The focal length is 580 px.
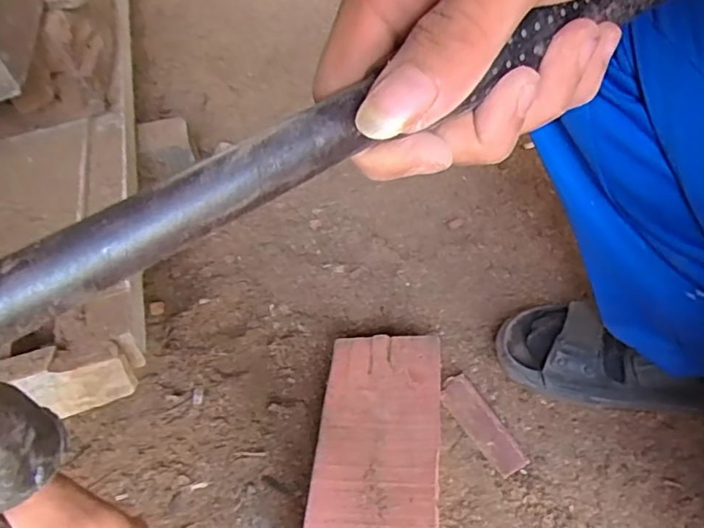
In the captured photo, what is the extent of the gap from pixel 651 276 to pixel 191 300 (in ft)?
1.450

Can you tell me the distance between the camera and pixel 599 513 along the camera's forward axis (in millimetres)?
464

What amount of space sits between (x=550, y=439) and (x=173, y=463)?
1.097 feet

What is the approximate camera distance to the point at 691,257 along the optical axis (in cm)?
40.6

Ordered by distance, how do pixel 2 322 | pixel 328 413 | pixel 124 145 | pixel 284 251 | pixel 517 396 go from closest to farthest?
pixel 2 322, pixel 328 413, pixel 517 396, pixel 124 145, pixel 284 251

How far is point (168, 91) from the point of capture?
0.913m

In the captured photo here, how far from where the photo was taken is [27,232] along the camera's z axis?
1.630 ft

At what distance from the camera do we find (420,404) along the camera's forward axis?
48.6cm

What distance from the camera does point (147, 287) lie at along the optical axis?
638mm

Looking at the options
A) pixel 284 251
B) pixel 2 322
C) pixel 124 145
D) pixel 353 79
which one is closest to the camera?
pixel 2 322

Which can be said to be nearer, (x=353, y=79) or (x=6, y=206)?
(x=353, y=79)

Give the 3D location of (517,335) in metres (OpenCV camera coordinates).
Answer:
(0.166, 0.072, 0.569)

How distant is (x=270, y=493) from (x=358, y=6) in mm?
430

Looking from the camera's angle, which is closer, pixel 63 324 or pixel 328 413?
pixel 63 324

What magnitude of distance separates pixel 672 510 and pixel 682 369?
0.381ft

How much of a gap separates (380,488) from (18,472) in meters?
0.328

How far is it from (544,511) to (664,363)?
0.159 metres

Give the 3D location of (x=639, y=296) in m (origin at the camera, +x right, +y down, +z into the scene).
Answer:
(0.234, 0.026, 0.454)

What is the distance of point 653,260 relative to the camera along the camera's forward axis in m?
0.433

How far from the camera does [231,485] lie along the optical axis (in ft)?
1.635

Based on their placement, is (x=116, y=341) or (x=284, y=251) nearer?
(x=116, y=341)

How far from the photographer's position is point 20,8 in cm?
49.0

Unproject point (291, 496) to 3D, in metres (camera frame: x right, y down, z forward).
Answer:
(-0.050, 0.196, 0.490)
